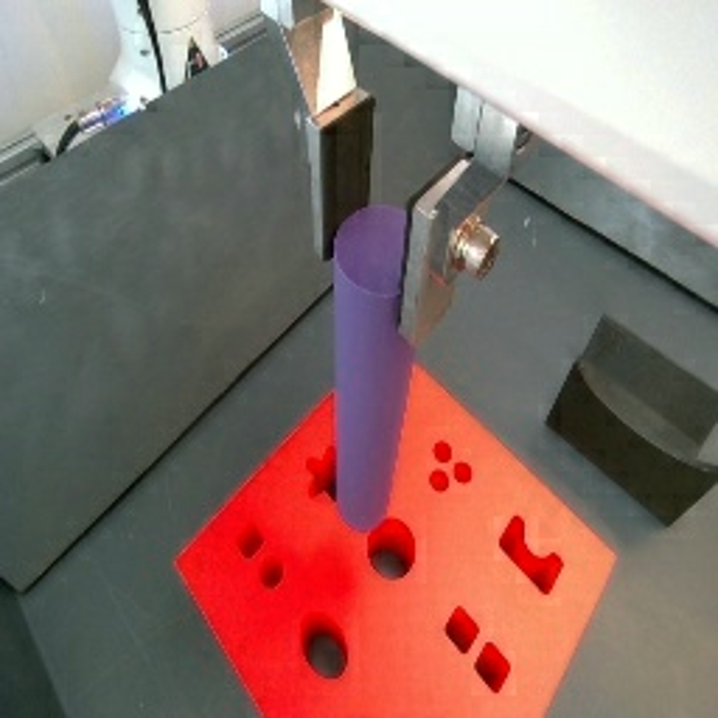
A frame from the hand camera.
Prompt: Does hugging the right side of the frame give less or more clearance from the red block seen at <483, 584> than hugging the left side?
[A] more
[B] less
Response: B

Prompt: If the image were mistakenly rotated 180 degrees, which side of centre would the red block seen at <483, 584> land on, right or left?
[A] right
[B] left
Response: B

